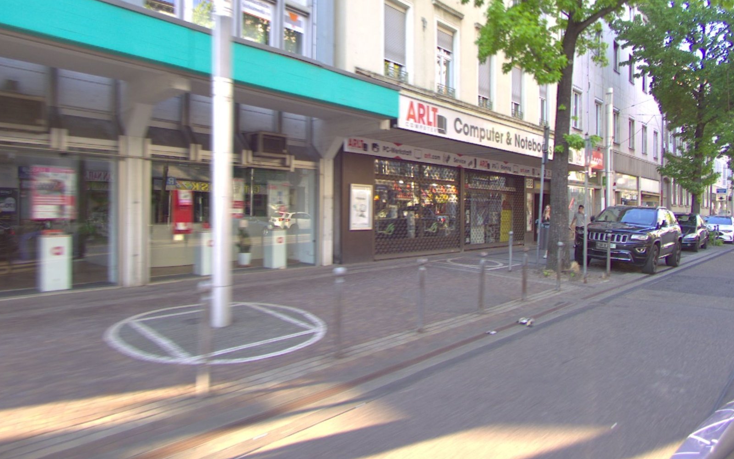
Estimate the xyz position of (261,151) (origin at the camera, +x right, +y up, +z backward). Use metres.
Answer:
(-2.28, 1.61, -9.62)

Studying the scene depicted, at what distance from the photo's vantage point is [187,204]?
16.2m

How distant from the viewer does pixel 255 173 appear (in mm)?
13967

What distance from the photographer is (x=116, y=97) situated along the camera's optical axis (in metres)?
8.11

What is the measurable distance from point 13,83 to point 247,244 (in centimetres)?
651

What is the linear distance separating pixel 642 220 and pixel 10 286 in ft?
48.5

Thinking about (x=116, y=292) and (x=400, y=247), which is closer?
(x=116, y=292)

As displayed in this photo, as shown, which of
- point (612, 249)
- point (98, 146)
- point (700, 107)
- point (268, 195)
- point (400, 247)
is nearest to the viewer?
point (98, 146)

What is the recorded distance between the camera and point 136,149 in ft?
25.8

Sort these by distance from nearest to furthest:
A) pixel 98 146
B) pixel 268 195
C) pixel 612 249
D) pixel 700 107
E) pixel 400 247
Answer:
1. pixel 98 146
2. pixel 268 195
3. pixel 612 249
4. pixel 400 247
5. pixel 700 107

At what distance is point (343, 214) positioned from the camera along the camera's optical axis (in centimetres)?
1155

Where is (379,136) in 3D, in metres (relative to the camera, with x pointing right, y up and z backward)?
(0.32, 2.42, -12.22)

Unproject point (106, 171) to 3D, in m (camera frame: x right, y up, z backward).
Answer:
(-5.20, 1.11, -8.75)

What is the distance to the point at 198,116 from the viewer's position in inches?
361

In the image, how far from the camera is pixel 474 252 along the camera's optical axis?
15230mm

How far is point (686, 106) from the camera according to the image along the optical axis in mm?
26052

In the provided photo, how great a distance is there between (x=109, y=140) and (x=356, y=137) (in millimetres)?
5963

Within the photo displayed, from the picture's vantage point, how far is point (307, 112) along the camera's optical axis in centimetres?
1050

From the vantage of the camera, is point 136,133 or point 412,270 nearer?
point 136,133

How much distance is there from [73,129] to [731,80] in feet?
84.4

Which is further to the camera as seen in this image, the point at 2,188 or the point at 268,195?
the point at 268,195

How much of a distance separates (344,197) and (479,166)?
264 inches

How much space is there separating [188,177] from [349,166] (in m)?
7.49
